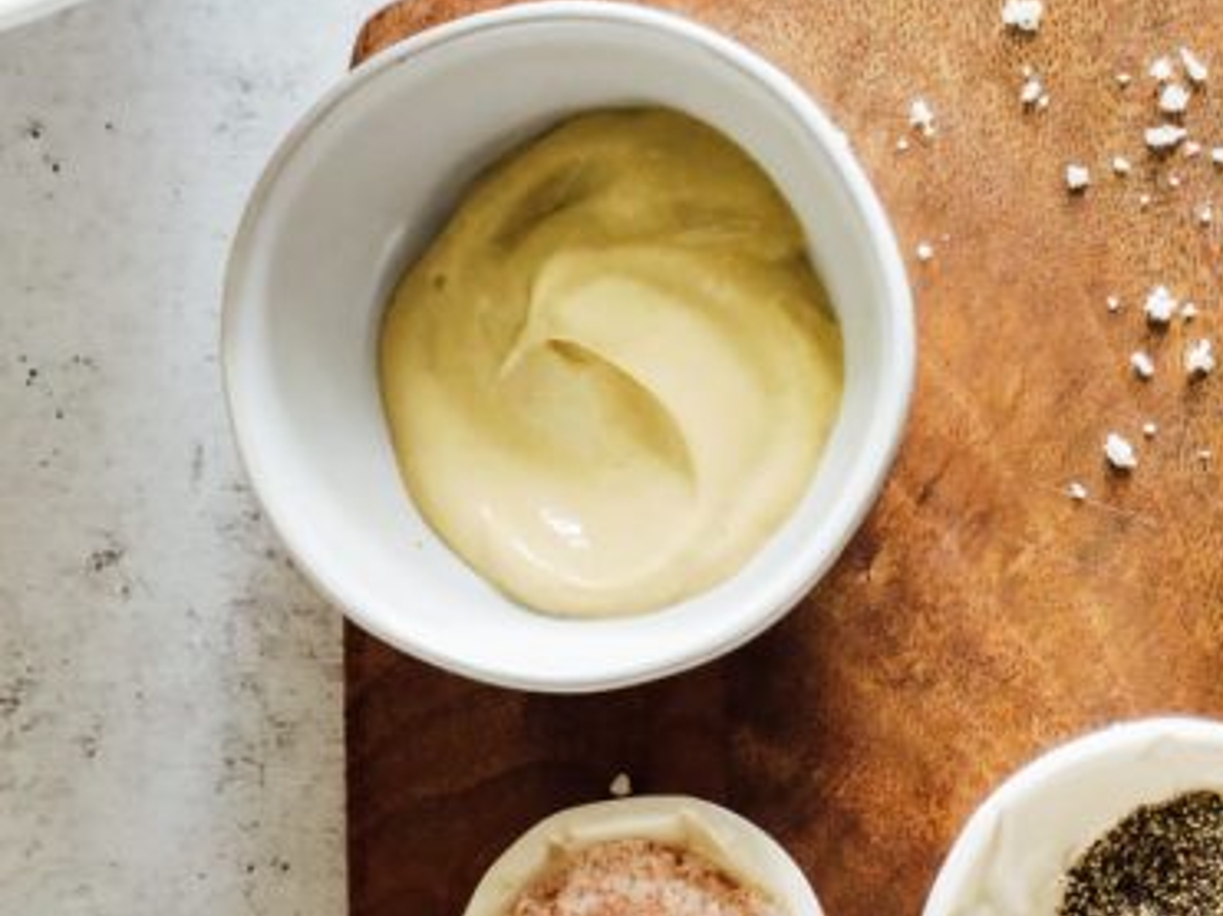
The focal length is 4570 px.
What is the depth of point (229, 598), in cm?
67.5
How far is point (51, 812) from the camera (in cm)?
67.9
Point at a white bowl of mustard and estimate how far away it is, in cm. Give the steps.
Pixel: (384, 235)
Opposite edges: (476, 18), (591, 687)
Size in the image = √((591 - 476)² + (687 - 18)²) = 679 px
Real size ≈ 9.3 cm
Distance = focal length · real size / size in the image = 4570 · 9.3 / 679 = 62.6 cm
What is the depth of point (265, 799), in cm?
67.6
